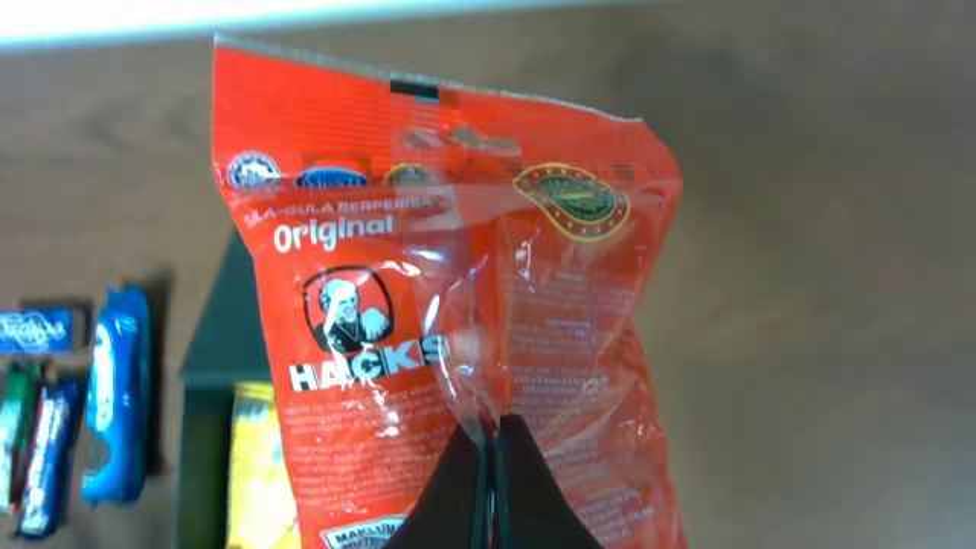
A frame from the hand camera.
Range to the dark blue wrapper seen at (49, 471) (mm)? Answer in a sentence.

Along the camera's viewing axis, the dark blue wrapper seen at (49, 471) is 432 mm out.

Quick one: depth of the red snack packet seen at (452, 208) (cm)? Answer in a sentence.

Along the camera's viewing axis, the red snack packet seen at (452, 208) is 11 cm out.

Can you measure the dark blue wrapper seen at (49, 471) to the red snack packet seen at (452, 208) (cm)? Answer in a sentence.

The vector from the dark blue wrapper seen at (49, 471) to the red snack packet seen at (452, 208) has a length of 53 cm.

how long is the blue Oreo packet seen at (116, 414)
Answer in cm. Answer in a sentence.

The actual length of the blue Oreo packet seen at (116, 414) is close to 18 cm.

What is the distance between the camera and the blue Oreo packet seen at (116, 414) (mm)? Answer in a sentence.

The blue Oreo packet seen at (116, 414) sits 412 mm from the camera.

